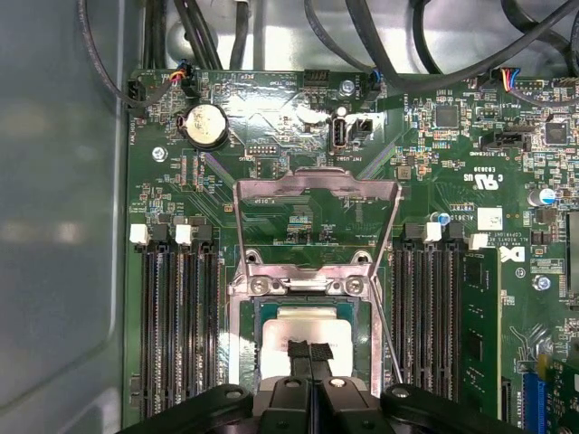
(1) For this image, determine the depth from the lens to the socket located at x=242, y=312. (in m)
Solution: 0.178 meters
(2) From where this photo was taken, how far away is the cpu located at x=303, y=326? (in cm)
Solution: 17.1 centimeters
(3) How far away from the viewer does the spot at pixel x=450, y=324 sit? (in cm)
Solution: 17.8 centimeters
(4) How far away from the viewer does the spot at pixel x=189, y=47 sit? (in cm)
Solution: 19.6 centimeters
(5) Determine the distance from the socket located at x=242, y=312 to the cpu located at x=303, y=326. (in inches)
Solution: 1.2 inches
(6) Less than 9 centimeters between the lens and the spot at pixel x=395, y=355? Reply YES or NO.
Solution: NO
